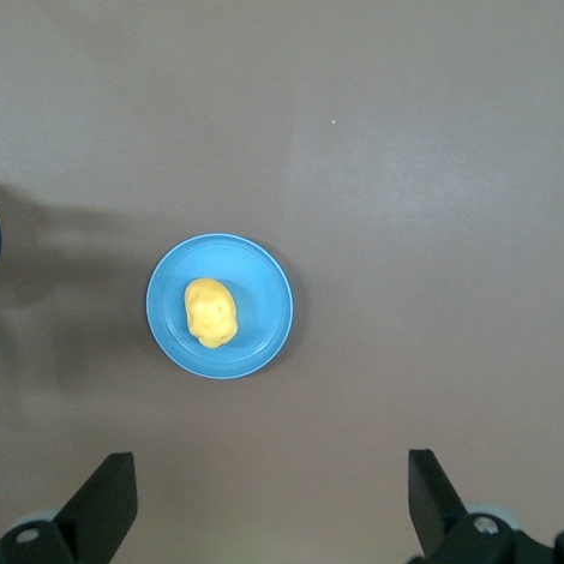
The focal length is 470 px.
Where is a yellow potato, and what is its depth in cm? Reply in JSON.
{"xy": [210, 306], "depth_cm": 58.9}
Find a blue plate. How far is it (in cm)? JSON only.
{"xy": [229, 258], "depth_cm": 62.5}
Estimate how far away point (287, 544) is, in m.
0.698
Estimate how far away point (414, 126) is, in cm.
59.5
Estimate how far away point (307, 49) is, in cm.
58.6
